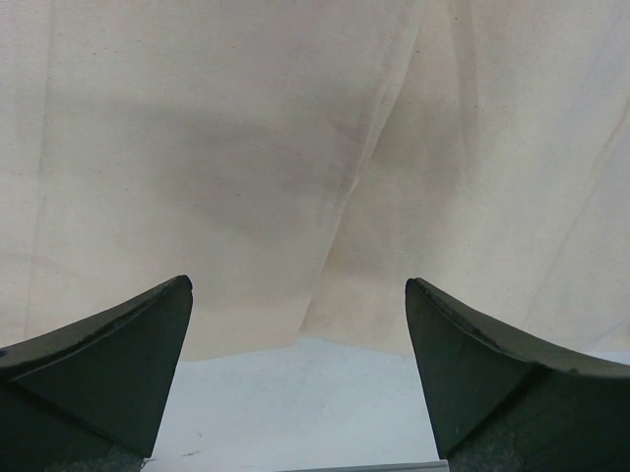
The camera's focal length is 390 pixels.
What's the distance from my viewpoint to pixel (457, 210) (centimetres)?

22.5

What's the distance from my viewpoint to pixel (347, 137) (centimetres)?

18.8

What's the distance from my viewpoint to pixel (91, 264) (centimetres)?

21.4

